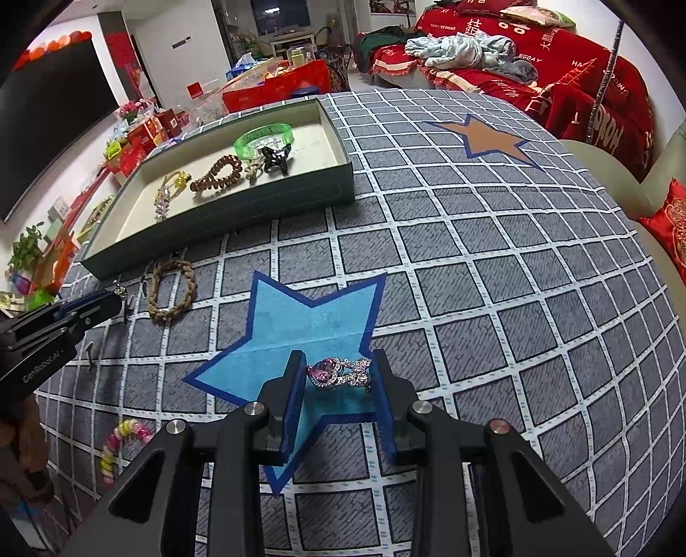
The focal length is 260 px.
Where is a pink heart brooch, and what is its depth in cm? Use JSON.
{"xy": [339, 372], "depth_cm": 12.0}
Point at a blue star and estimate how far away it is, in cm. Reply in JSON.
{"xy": [292, 317], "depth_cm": 15.3}
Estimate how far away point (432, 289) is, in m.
0.151
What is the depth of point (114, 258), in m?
0.186
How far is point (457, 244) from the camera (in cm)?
16.6
